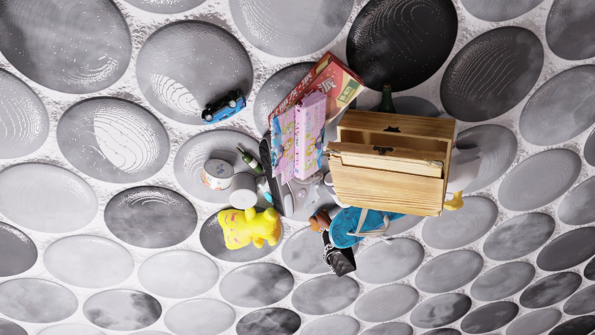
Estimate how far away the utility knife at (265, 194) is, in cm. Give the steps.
Opposite edges: (258, 183), (273, 204)
True size parallel to the image plane ≈ 7.3 cm
Size in the image = √((273 - 258)² + (204 - 183)²) = 26 px
Focal length ≈ 430 px
Distance = focal length · true size / size in the image = 430 · 7.3 / 26 = 120.7 cm
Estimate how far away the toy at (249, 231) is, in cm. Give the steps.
Opposite edges: (221, 226), (281, 222)
True size parallel to the image plane ≈ 18.0 cm
Size in the image = √((281 - 221)² + (226 - 222)²) = 60 px
Distance = focal length · true size / size in the image = 430 · 18.0 / 60 = 129.0 cm
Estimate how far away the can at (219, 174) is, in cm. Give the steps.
Opposite edges: (201, 174), (234, 174)
True size parallel to the image plane ≈ 9.0 cm
Size in the image = 234 - 201 = 33 px
Distance = focal length · true size / size in the image = 430 · 9.0 / 33 = 117.3 cm
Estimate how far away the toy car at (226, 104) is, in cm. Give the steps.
Opposite edges: (202, 119), (244, 95)
True size parallel to the image plane ≈ 11.8 cm
Size in the image = √((244 - 202)² + (119 - 95)²) = 48 px
Distance = focal length · true size / size in the image = 430 · 11.8 / 48 = 105.7 cm
